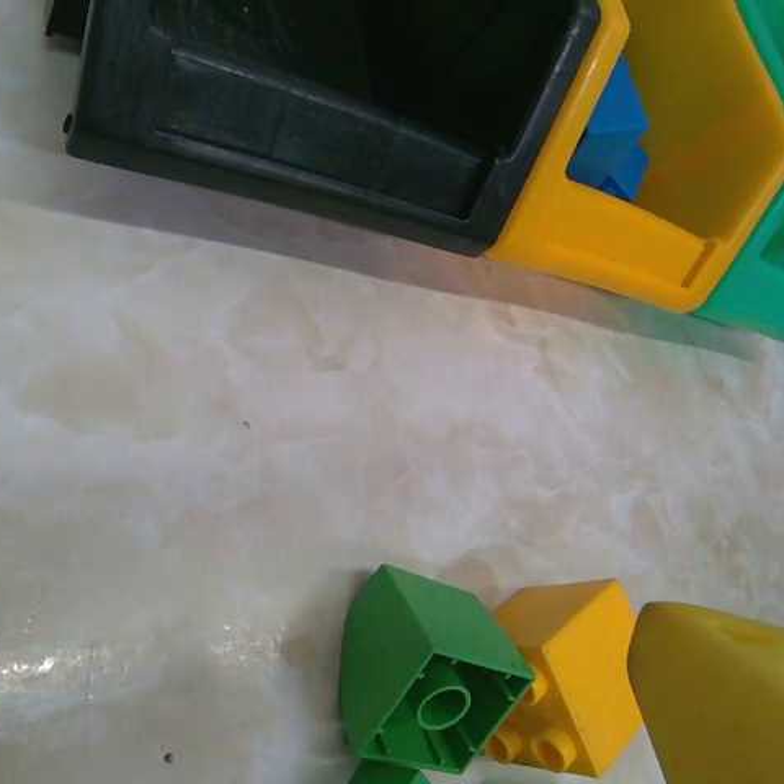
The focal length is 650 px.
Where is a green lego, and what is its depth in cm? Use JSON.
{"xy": [433, 677], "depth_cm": 14.1}
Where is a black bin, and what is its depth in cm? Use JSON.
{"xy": [386, 115], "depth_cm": 15.6}
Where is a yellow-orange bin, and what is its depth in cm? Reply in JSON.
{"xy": [724, 147], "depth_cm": 24.2}
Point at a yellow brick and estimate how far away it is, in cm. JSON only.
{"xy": [574, 722], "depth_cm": 14.5}
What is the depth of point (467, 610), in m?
0.16
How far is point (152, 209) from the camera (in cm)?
16.6
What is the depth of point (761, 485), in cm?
30.3
